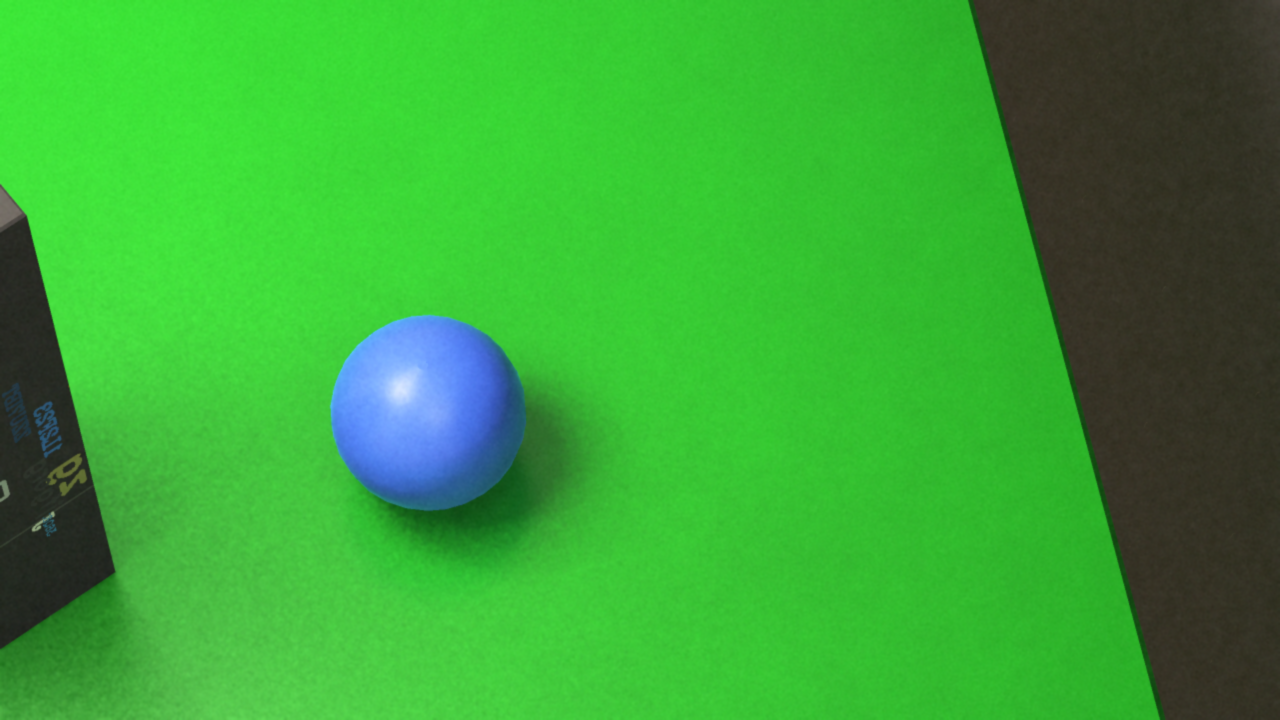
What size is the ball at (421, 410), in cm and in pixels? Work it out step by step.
Physical span ≈ 5.6 cm
Opposite edges: (336, 382), (520, 443)
Span in the image = √((520 − 336)² + (443 − 382)²) = 194 px
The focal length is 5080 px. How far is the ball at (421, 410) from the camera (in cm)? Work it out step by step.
Distance from the camera = focal length × physical span ÷ span in the image = 5080 × 5.6 ÷ 194 = 146.6 cm
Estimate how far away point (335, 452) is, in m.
1.502
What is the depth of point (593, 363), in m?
1.515
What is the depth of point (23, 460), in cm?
140.0
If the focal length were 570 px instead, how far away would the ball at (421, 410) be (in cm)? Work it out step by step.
Distance from the camera = focal length × physical span ÷ span in the image = 570 × 5.6 ÷ 194 = 16.5 cm
